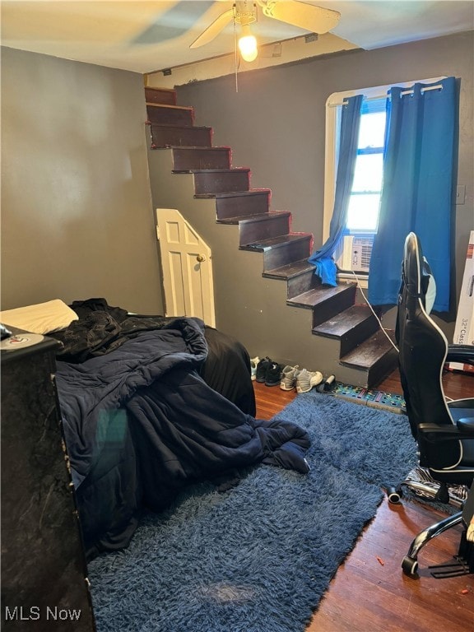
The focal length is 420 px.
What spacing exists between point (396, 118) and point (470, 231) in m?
0.97

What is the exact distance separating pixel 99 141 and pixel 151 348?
82.2 inches

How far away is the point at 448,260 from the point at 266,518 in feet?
7.36

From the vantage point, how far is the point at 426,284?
64.9 inches

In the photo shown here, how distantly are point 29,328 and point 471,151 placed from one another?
124 inches

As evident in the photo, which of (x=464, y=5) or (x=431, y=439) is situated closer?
(x=431, y=439)

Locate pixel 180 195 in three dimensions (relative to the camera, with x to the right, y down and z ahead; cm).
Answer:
(-49, -104, 367)

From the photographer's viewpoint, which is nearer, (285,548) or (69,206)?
(285,548)

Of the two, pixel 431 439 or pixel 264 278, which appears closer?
pixel 431 439

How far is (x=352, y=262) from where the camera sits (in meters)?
3.66

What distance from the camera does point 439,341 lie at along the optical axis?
4.72 feet

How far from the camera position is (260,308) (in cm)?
343

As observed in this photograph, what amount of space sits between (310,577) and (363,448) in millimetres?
895

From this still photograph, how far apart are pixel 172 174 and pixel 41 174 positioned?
1.04m

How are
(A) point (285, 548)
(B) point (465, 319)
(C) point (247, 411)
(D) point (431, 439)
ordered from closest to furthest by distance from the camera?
(D) point (431, 439) < (A) point (285, 548) < (C) point (247, 411) < (B) point (465, 319)

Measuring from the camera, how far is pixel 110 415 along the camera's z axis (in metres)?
1.82

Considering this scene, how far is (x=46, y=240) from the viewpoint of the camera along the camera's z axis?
3219 mm

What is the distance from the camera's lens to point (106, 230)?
11.8 feet

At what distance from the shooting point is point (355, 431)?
2.53m

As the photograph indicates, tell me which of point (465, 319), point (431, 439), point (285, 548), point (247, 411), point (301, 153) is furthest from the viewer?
point (301, 153)

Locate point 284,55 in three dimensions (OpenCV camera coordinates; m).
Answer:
(0.40, -2.19, 3.57)

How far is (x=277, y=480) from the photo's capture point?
214cm

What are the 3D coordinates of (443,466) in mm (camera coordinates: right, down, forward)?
(740, 537, 1518)
